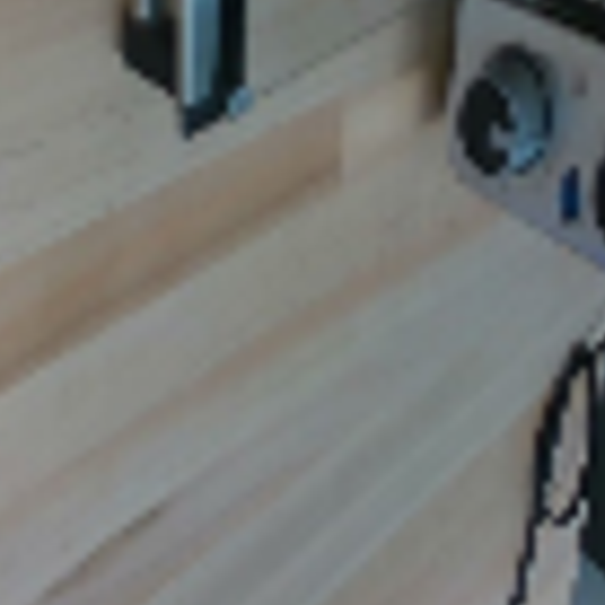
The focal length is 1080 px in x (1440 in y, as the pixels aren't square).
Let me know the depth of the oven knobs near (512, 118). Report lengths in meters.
0.469 m
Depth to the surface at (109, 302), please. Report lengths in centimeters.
41.7 cm
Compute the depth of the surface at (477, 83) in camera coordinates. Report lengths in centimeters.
48.2 cm
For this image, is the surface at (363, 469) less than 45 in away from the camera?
yes
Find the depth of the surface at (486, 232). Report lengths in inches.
24.4 in
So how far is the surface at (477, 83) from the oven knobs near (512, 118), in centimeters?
2.2 cm
